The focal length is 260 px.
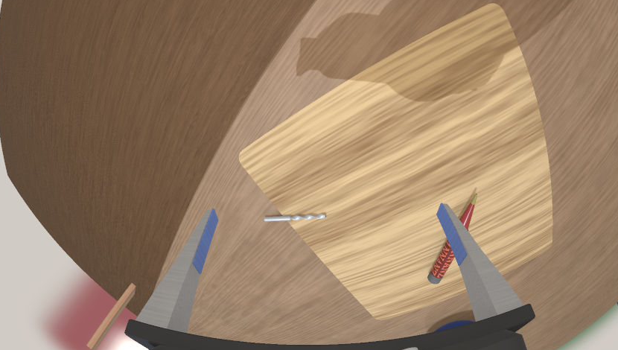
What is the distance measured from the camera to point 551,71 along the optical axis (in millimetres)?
154

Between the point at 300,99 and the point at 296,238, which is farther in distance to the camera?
the point at 296,238

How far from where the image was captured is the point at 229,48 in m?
1.05

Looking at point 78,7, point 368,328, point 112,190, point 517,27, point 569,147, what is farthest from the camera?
point 112,190

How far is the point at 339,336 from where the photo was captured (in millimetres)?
397

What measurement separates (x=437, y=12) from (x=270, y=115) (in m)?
0.17

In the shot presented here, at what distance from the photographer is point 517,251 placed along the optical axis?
253 millimetres

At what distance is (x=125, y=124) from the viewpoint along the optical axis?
1350mm

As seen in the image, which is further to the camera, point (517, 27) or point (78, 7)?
point (78, 7)

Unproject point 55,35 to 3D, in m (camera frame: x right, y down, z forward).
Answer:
(-2.038, -1.120, 1.091)

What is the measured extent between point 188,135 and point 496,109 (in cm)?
140.8

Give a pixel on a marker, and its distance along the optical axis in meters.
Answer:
(446, 250), 0.252 meters

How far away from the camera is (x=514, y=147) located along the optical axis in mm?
198

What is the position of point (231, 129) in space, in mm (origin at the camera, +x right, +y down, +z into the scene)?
(-77, -45, 244)

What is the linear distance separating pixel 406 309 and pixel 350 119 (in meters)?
0.30

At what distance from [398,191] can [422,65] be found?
123 millimetres

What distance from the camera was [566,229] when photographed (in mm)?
224

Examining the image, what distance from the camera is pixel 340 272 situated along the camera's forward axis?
1.023 feet
